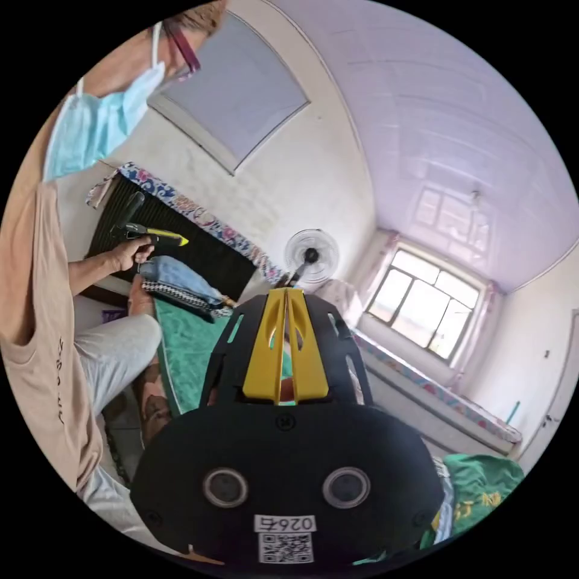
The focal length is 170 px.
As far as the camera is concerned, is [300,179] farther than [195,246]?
Yes

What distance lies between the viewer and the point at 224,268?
1929 millimetres

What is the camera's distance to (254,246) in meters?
2.118

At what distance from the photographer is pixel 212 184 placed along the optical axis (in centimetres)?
166.2

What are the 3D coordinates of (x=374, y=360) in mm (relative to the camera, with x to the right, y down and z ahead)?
(1021, 803, 1879)

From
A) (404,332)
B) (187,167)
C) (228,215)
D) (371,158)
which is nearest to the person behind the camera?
(187,167)

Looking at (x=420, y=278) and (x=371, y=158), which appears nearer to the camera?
(x=371, y=158)

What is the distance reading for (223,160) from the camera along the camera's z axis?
1.588m

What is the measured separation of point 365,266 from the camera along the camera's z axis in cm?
464.7

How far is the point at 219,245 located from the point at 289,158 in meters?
1.700

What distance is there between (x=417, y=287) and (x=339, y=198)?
10.748 ft

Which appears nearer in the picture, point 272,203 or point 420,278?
point 272,203

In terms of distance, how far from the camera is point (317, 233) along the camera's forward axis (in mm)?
2046

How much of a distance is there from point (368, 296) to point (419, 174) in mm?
3248

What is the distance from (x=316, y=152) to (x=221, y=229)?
2116mm

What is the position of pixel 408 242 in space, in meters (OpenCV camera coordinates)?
(3.521, -1.599, 4.359)

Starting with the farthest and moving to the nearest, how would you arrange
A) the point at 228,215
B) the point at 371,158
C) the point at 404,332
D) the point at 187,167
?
the point at 404,332
the point at 371,158
the point at 228,215
the point at 187,167

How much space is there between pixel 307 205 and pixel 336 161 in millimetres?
1152

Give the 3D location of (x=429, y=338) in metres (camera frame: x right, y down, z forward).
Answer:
(3.663, 1.130, 3.622)

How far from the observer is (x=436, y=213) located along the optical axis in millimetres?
2884

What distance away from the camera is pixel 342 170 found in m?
2.844

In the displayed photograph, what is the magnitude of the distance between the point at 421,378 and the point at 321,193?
326.1 cm

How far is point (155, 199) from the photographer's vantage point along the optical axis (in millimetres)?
1216
